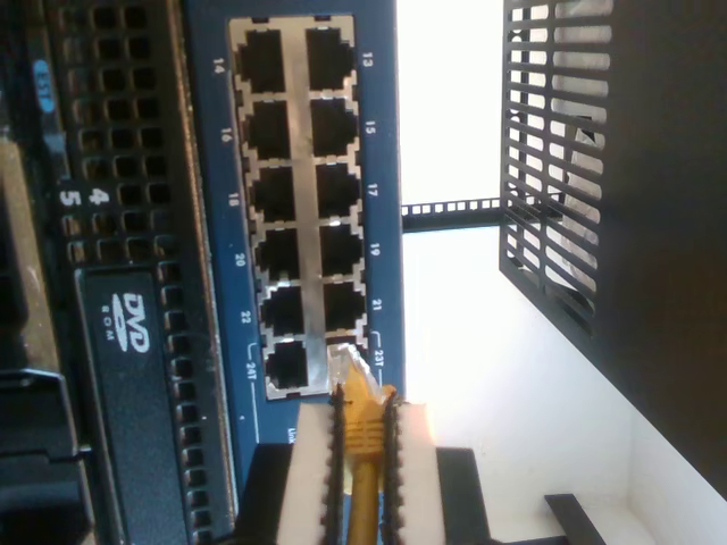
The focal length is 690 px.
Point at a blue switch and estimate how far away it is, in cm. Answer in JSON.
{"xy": [217, 204], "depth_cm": 15.2}
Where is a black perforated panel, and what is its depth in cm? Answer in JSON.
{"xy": [568, 170], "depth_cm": 44.8}
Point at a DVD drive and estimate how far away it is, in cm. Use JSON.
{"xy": [138, 319], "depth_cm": 14.8}
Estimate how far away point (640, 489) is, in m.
3.02
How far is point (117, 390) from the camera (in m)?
0.15
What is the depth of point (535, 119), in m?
0.50
